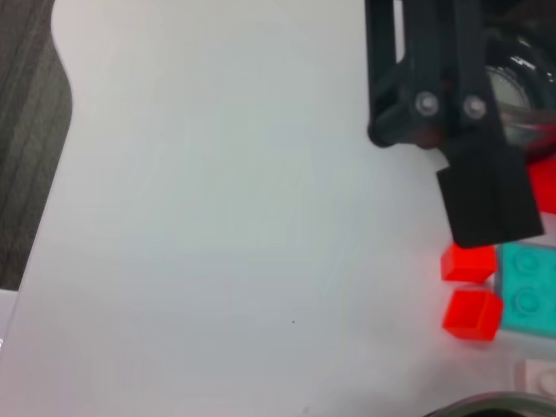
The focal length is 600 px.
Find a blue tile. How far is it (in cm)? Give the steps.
Location: (532, 271)
Edges: (532, 245), (532, 333)
Size in the image = 333 - 245 = 88 px
Actual size ≈ 3.3 cm
Distance from the camera = focal length × actual size / size in the image = 600 × 3.3 / 88 = 22.5 cm
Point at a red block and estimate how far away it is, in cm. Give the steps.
Location: (474, 311)
Edges: (471, 340), (474, 291)
Size in the image = √((474 - 471)² + (340 - 291)²) = 49 px
Actual size ≈ 1.7 cm
Distance from the camera = focal length × actual size / size in the image = 600 × 1.7 / 49 = 20.8 cm
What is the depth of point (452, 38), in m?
0.13
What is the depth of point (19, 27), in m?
1.19
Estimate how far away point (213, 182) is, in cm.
24.8
